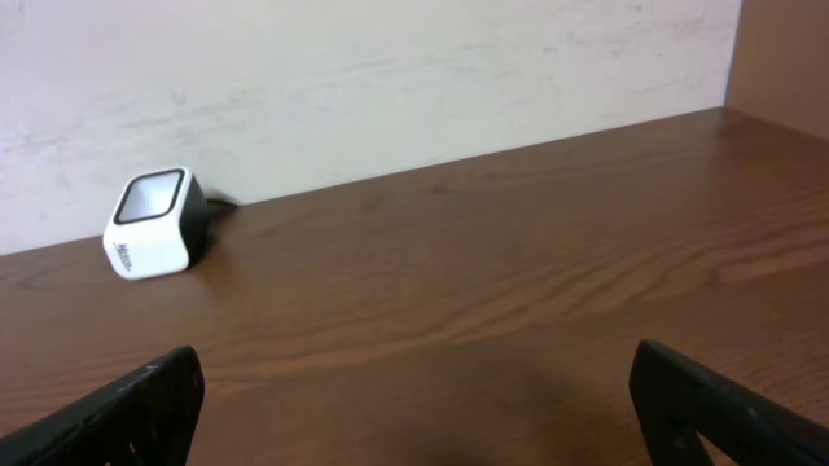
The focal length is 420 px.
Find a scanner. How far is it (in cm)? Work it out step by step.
Location: (153, 223)
Endpoints: (102, 235), (210, 212)
Span in the image = sqrt((210 - 102)^2 + (235 - 212)^2) = 110 px
Physical span ≈ 12.4 cm
Depth = focal length * physical span / span in the image = 420 * 12.4 / 110 = 47.3 cm
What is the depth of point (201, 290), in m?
0.446
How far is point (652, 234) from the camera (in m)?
0.388
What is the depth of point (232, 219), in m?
0.583
